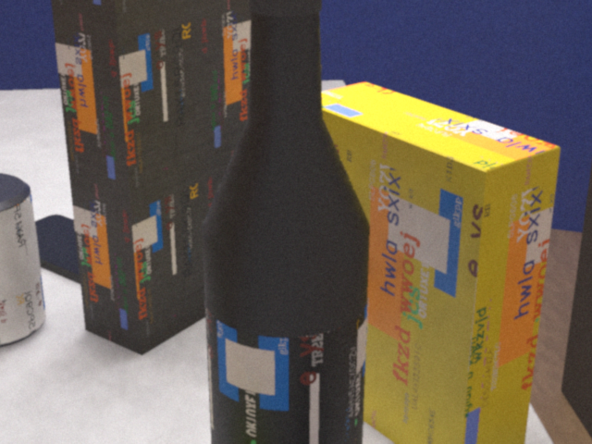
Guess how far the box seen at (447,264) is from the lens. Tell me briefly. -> Estimated at 509 mm.
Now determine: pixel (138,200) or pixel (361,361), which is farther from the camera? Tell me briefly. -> That would be pixel (138,200).
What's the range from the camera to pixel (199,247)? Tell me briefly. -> It's roughly 702 mm from the lens.
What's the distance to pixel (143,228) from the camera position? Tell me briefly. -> It's 648 mm away.
